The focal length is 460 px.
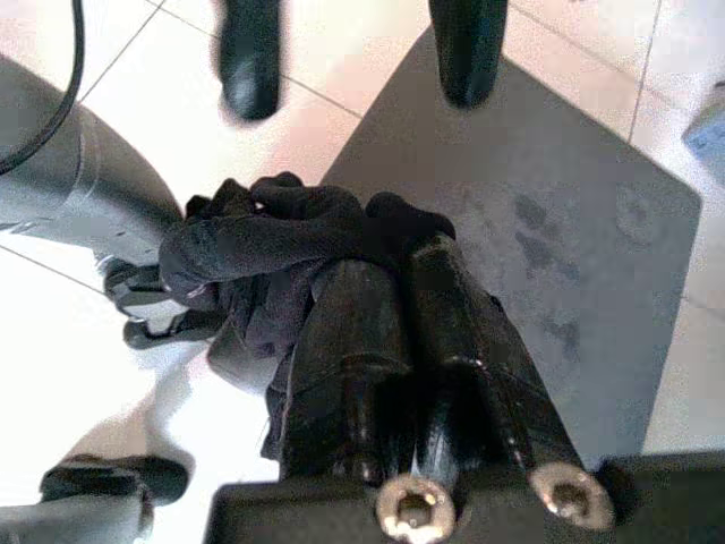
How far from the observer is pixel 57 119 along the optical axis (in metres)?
0.249

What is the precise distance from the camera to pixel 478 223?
0.534 metres

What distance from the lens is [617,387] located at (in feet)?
1.637

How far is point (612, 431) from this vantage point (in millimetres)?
481

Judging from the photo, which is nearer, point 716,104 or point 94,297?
point 94,297

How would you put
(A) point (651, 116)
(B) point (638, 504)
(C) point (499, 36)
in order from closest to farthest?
(B) point (638, 504) → (C) point (499, 36) → (A) point (651, 116)

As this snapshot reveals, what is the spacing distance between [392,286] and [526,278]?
483 mm

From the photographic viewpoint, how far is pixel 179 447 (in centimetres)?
68.5

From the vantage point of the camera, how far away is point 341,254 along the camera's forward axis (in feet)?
0.287

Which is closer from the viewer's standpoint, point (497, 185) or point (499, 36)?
point (499, 36)

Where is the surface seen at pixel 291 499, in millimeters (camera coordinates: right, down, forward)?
(-8, 27, 53)

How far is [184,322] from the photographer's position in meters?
0.684

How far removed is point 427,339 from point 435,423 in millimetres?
12

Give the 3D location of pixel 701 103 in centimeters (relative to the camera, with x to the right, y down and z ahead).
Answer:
(86.1, -41.9, 114.9)

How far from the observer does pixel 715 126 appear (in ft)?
3.515

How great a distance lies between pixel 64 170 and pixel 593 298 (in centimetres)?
52.6

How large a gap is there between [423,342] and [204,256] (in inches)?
3.45

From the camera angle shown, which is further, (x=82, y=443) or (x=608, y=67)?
(x=608, y=67)

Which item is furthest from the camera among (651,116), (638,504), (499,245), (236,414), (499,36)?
(651,116)

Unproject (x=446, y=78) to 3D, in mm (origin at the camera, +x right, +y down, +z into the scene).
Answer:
(24, -55, 131)

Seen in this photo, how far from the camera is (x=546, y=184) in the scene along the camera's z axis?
577 mm

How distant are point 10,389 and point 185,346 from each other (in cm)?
24.7

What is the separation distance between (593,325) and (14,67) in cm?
55.6
